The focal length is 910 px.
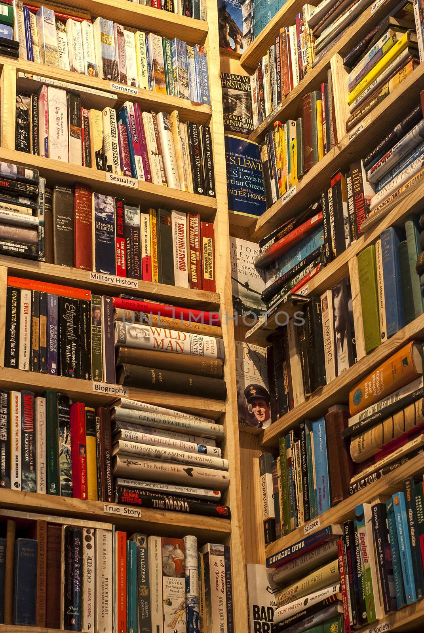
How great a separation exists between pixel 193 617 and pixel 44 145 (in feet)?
4.82

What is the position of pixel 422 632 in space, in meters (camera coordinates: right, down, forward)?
(0.51, 0.77, 2.21)

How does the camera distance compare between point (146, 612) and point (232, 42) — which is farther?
point (232, 42)

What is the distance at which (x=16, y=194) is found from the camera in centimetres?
268

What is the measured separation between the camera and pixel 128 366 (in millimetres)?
2650

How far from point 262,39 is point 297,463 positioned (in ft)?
5.48

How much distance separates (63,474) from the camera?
2.45 m

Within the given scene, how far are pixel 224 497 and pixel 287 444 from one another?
275 millimetres

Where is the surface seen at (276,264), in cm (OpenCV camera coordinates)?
(23, -18, 319)

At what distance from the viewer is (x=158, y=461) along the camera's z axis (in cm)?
257

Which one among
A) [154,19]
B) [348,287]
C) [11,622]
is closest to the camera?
[11,622]

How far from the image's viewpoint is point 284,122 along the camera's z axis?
332cm

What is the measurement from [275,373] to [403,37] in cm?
112

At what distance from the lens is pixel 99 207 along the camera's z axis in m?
2.85

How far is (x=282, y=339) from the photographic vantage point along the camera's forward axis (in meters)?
3.01

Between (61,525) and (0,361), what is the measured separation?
0.47 metres

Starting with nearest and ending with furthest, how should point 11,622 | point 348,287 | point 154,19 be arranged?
1. point 11,622
2. point 348,287
3. point 154,19

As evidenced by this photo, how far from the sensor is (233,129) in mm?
3445

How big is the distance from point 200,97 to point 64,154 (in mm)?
634

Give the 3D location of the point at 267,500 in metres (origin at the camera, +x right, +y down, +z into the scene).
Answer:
(0.17, 0.58, 2.88)

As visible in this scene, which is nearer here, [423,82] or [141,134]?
[423,82]

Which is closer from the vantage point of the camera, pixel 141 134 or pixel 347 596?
pixel 347 596

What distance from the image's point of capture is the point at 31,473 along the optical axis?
7.88ft
